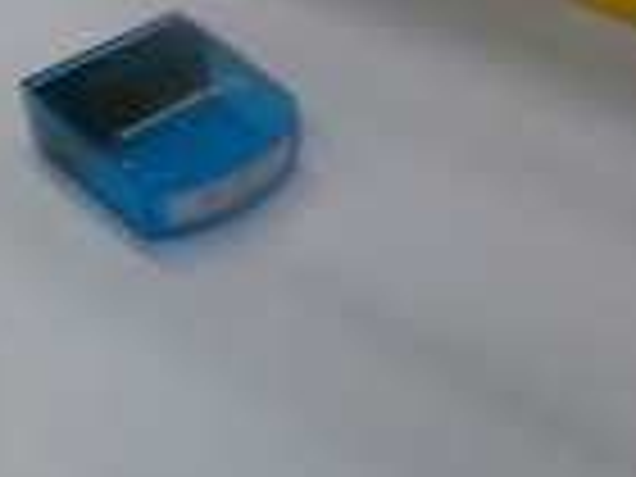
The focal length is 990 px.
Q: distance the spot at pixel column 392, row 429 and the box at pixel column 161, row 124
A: 3.7 inches
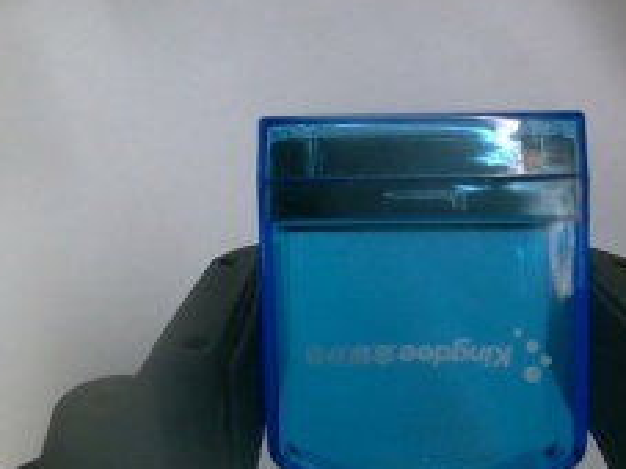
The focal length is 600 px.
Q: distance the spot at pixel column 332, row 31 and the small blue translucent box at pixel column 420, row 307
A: 7.3 inches
